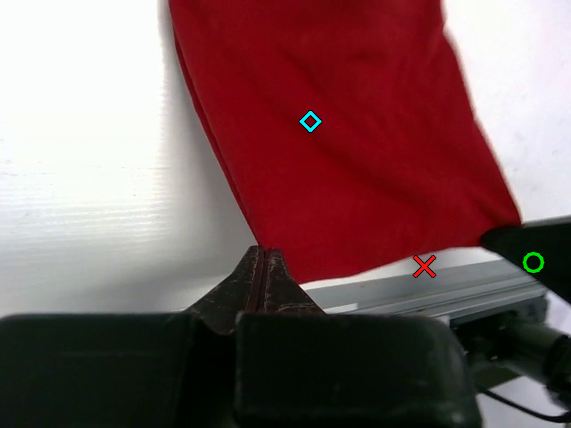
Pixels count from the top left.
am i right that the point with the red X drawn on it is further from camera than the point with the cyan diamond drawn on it Yes.
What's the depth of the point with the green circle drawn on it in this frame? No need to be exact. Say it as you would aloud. Twenty-three centimetres.
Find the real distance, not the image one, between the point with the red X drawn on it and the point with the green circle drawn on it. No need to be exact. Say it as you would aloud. Twelve centimetres.
